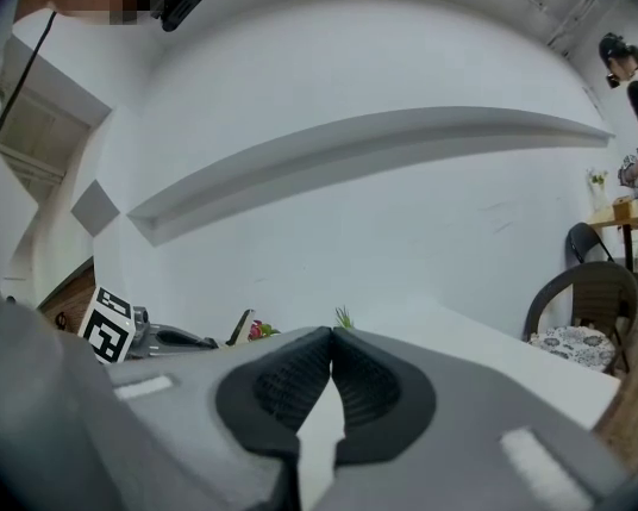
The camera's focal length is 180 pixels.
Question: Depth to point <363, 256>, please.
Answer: about 64.9 cm

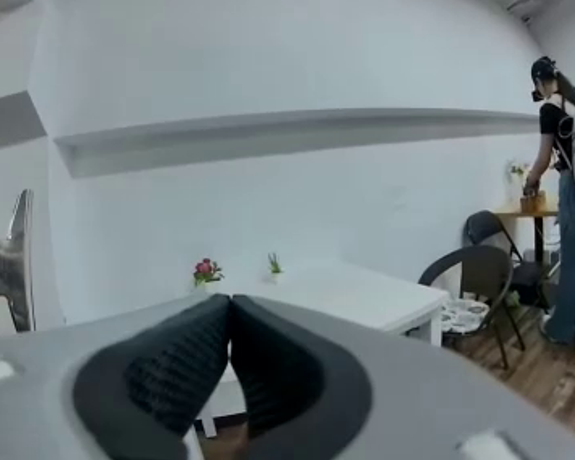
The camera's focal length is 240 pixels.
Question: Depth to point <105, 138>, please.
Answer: about 79.4 cm

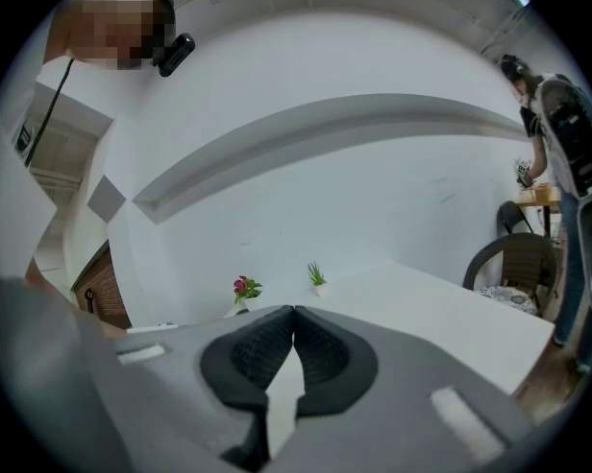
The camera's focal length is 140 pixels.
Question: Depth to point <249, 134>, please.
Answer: about 53.4 cm

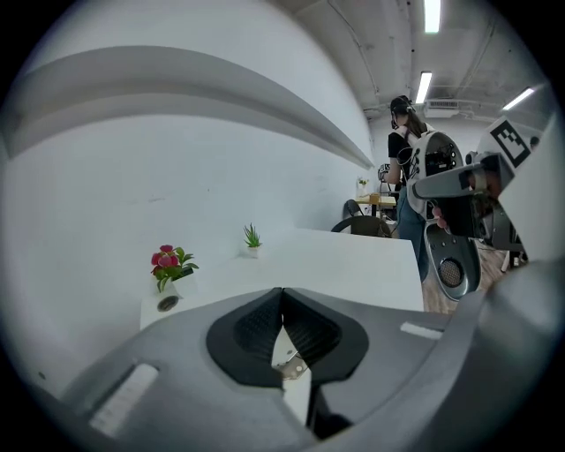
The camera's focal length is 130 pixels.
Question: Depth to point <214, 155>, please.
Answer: about 43.8 cm

